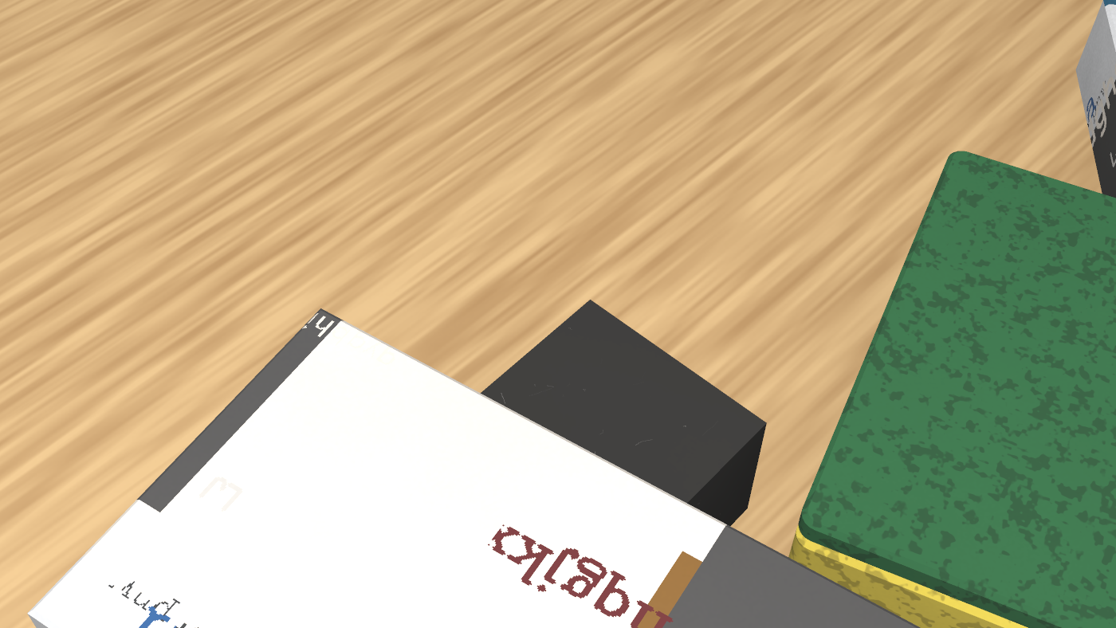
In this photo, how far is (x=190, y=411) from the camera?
1.005 feet

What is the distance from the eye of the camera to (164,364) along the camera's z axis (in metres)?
0.31

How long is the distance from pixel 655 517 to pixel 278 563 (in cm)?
5.5

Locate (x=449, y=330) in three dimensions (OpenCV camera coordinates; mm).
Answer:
(-25, 4, 322)

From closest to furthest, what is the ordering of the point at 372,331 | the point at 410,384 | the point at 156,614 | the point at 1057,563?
the point at 156,614, the point at 410,384, the point at 1057,563, the point at 372,331

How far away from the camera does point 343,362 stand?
0.22 m

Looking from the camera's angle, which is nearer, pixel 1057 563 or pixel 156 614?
pixel 156 614

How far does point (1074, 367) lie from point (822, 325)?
2.61 inches

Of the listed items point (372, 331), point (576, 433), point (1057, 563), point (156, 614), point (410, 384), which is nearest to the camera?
point (156, 614)

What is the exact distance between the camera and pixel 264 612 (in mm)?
196

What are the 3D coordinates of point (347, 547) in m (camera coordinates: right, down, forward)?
(-0.031, 0.034, 0.202)

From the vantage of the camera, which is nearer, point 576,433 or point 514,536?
point 514,536

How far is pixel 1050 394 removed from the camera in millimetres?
266

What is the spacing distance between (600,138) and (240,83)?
0.10 meters

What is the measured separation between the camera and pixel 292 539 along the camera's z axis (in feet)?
0.67

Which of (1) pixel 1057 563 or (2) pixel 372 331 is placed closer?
(1) pixel 1057 563

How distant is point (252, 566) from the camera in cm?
20.0

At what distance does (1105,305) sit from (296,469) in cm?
16.7

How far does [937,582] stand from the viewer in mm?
243

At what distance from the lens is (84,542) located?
0.937 feet

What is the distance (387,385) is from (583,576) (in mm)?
46

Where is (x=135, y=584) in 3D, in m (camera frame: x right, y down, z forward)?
(-0.060, 0.039, 0.198)

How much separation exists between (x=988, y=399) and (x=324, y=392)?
128 mm
